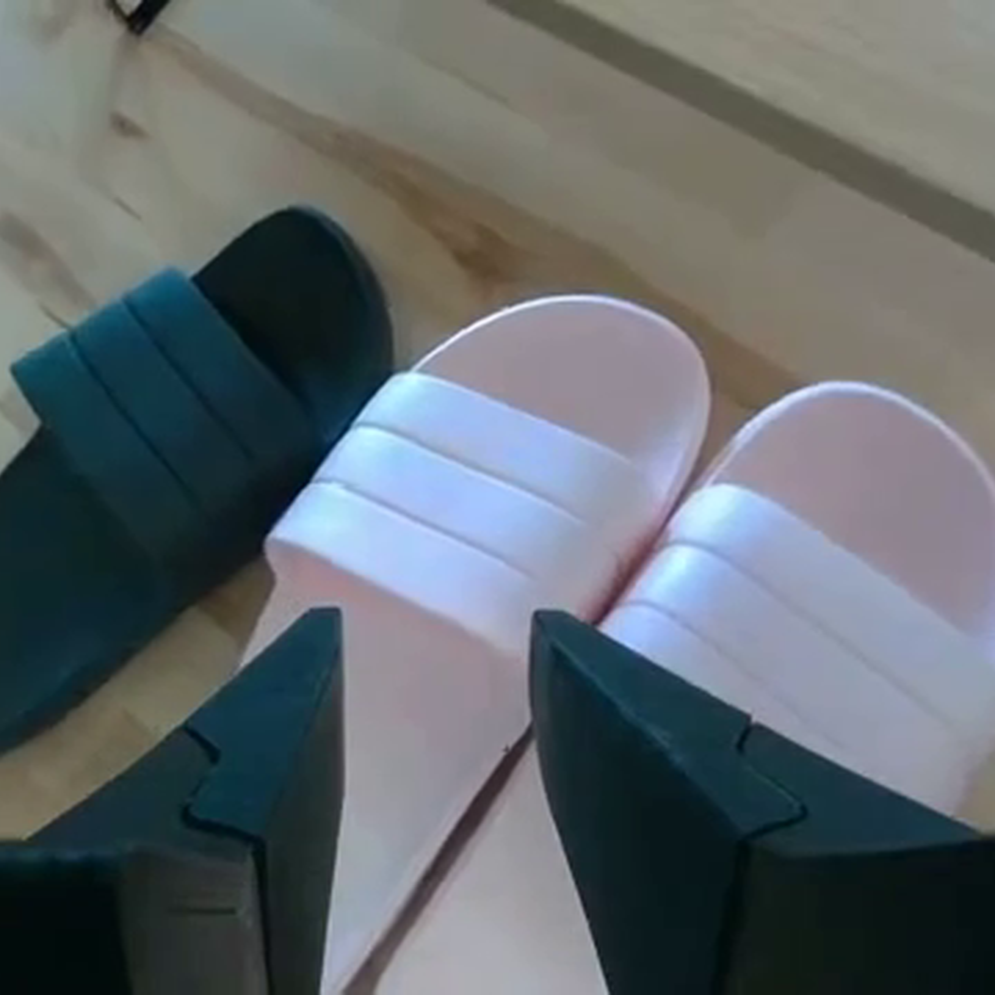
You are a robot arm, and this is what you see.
Query: Would you say the pink slide at (482, 507) is less than 3 in from the gripper's fingertips?
Result: no
